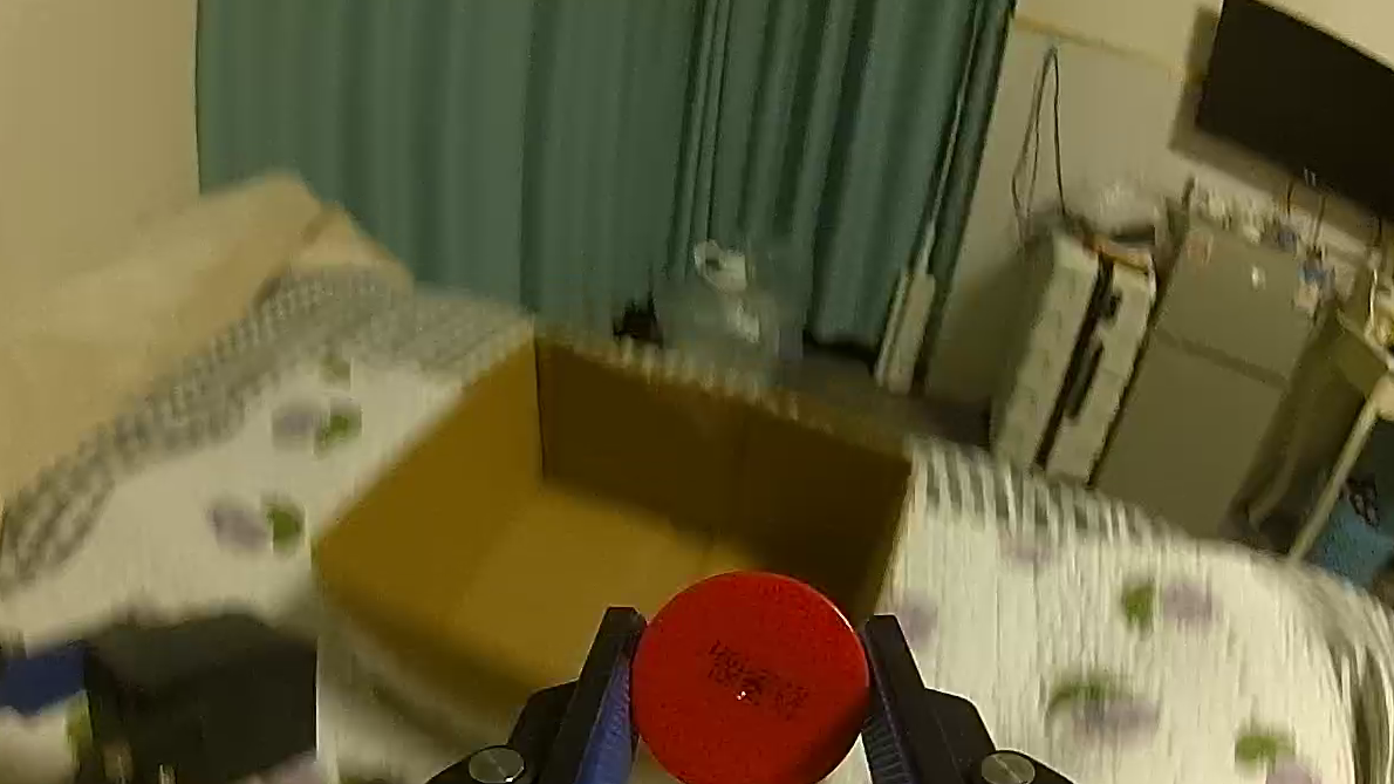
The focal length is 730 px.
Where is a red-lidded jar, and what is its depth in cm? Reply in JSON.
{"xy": [750, 702], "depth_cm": 9.4}
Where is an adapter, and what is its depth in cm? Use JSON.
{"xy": [191, 700], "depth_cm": 12.4}
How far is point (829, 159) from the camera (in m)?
2.116
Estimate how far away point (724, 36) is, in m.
2.005
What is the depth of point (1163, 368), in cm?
154.6
